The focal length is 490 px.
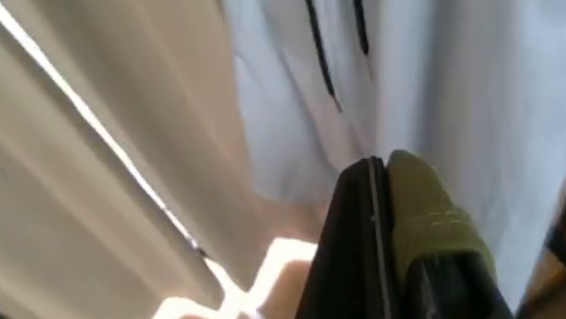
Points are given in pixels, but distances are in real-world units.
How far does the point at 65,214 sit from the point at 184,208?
155 mm

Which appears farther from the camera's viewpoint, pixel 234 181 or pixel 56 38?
pixel 234 181

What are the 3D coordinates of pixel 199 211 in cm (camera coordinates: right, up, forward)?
(-12.3, -8.0, 75.9)

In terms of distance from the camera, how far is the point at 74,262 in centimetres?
75.4

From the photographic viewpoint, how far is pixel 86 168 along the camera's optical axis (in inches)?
24.25

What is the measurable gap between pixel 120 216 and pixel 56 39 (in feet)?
0.847

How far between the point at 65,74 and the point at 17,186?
0.169m

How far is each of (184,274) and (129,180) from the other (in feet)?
0.805

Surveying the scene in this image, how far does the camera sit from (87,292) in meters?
0.806

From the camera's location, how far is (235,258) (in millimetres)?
871

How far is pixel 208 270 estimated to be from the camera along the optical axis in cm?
84.7

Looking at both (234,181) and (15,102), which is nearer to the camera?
(15,102)

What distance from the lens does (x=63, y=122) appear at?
568 mm

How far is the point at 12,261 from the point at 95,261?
0.103m

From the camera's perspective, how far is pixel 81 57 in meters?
0.545

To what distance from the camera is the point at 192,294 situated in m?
0.889

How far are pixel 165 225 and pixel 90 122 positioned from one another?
205 millimetres

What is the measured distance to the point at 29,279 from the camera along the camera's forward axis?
2.394ft

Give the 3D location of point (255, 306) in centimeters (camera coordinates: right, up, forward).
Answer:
(-5.4, -29.5, 97.7)

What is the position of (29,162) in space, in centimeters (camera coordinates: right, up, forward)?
(-28.3, -0.5, 59.0)
